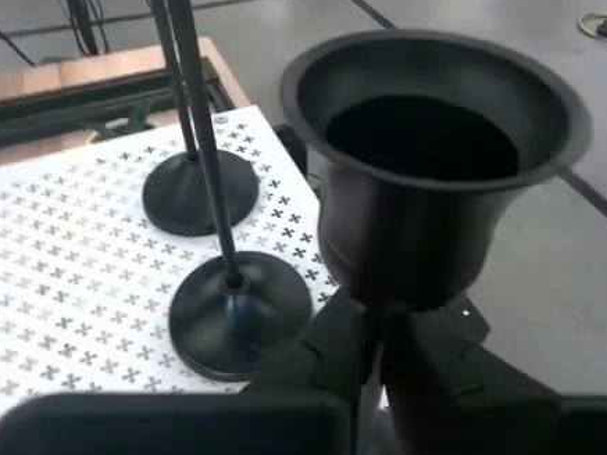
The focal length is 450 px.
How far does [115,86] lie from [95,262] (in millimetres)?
430

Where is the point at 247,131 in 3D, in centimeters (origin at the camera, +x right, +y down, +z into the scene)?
(-3.8, -6.6, 31.2)

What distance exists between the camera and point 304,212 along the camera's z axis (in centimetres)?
26.1

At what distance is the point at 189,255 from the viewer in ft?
0.797

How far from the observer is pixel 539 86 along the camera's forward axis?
7.6cm

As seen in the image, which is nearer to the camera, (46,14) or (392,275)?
(392,275)

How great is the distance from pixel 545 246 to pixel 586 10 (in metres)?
1.926

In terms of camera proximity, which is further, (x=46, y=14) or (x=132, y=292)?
(x=46, y=14)

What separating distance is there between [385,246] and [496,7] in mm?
2996

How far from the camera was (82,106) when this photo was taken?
1.904 feet

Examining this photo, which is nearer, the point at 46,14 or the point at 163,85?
the point at 163,85

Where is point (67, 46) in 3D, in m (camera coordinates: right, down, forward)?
(-1.124, -0.865, 2.209)

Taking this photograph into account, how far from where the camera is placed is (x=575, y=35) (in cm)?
231.1

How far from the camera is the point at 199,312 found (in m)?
0.195

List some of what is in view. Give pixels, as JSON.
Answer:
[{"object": "shortest black holder", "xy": [428, 169]}]

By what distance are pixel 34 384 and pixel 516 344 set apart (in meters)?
1.238

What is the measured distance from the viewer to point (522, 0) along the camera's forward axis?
2.599m

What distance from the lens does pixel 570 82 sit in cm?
202.3
